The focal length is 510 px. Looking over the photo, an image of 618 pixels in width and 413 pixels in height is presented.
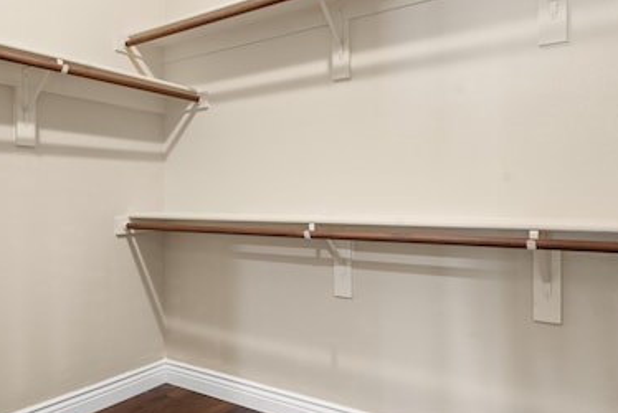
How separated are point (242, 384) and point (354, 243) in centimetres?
85

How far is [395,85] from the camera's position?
190 cm

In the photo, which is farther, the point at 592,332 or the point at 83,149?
the point at 83,149

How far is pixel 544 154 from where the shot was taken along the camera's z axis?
1641mm

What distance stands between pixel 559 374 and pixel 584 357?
90 millimetres

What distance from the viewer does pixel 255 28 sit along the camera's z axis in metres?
2.21

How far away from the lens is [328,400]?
2032 mm

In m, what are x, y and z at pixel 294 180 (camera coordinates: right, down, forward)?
(-0.06, -0.10, 2.12)

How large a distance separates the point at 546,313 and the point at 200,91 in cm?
169

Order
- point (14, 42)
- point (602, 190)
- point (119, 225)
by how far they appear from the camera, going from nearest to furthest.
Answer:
point (602, 190), point (14, 42), point (119, 225)

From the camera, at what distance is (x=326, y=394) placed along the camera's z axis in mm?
2038

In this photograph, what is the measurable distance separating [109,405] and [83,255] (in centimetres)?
69

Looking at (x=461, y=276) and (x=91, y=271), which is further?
(x=91, y=271)

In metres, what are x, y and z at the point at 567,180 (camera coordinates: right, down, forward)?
(0.78, -0.07, 1.61)

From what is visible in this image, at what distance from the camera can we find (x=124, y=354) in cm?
228

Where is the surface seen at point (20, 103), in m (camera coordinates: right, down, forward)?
(-1.10, -0.39, 1.87)

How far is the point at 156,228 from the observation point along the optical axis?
218cm

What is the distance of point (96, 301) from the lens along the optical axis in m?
2.16

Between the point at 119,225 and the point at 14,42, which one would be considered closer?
the point at 14,42

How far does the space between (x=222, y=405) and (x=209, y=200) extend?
0.94 metres

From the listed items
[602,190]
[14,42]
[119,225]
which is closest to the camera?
[602,190]

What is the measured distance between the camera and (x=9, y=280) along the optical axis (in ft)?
6.03

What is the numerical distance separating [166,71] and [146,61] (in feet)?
0.39
